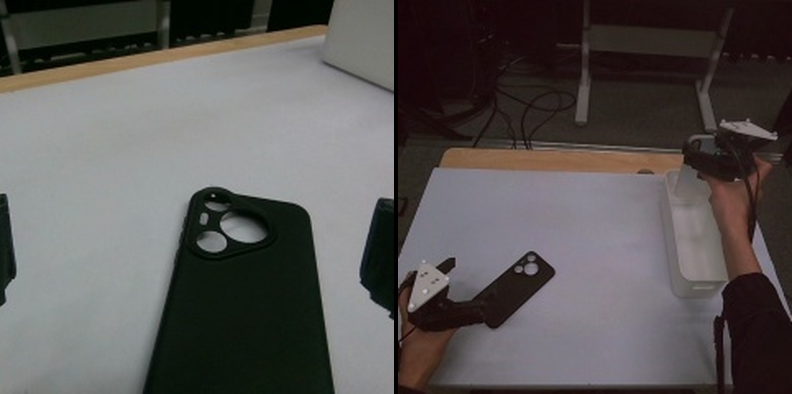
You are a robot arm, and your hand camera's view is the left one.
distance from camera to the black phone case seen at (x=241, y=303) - 0.18 m
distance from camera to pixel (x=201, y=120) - 0.34 m
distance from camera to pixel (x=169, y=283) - 0.19 m
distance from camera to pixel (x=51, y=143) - 0.29 m
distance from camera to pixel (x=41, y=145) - 0.29 m
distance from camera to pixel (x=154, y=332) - 0.17 m
